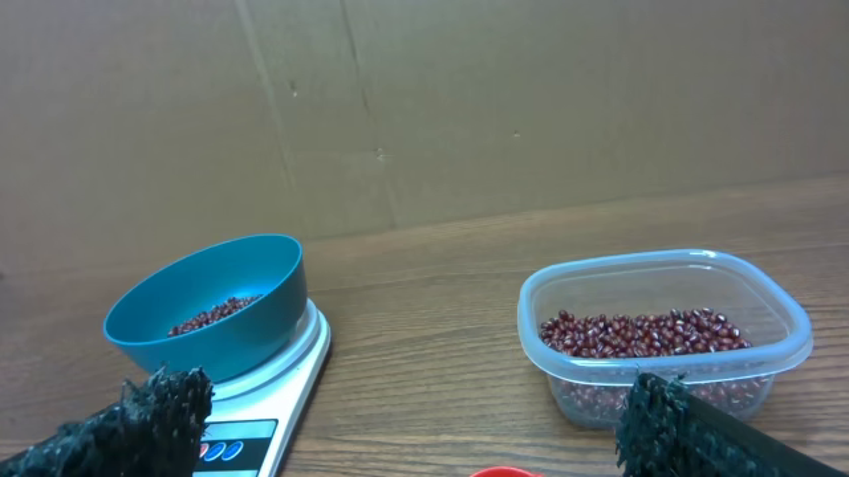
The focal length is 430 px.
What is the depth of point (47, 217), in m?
0.750
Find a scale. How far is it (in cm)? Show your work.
Position in the image: (260, 399)
Endpoints: (231, 379), (302, 410)
Span in pixels = sqrt((302 - 231)^2 + (410 - 379)^2) = 77 px
Real span ≈ 6.4 cm
Distance = focal length * real span / span in pixels = 430 * 6.4 / 77 = 35.7 cm
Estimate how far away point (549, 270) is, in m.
0.332
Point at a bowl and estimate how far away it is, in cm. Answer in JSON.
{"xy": [246, 266], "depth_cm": 45.0}
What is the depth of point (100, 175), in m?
0.696
